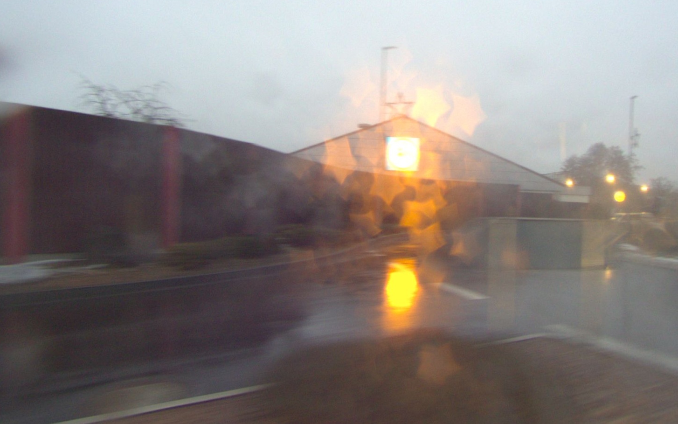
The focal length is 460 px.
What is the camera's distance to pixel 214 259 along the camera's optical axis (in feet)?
32.3

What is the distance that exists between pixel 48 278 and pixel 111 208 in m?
3.07

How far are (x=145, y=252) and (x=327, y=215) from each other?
21.9ft

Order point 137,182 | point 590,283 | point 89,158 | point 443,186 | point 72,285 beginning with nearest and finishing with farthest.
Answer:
1. point 590,283
2. point 72,285
3. point 89,158
4. point 137,182
5. point 443,186

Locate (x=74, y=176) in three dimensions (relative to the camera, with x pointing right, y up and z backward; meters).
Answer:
(-5.44, 0.70, -9.64)

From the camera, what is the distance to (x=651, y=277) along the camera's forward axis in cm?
1361

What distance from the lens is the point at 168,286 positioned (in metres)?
8.47

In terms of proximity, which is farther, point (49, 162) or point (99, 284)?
point (49, 162)

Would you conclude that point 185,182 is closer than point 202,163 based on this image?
No

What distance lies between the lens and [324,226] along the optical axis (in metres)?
14.0

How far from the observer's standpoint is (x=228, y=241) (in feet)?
35.2

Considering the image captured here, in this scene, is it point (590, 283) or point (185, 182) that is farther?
point (185, 182)

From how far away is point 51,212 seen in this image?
9372mm

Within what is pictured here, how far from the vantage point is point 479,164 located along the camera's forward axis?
3478cm

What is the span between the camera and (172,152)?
11.2 m

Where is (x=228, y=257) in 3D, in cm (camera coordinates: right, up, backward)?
(-242, -97, -1017)

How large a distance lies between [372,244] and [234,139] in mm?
5417

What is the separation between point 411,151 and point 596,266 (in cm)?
3124

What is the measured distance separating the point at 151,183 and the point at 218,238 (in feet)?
6.54

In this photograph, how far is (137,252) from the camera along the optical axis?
904cm

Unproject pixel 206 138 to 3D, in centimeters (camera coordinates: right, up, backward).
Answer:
(-342, 184, -1202)

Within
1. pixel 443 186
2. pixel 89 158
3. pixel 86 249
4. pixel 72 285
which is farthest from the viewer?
pixel 443 186

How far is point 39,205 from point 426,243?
18.2 metres
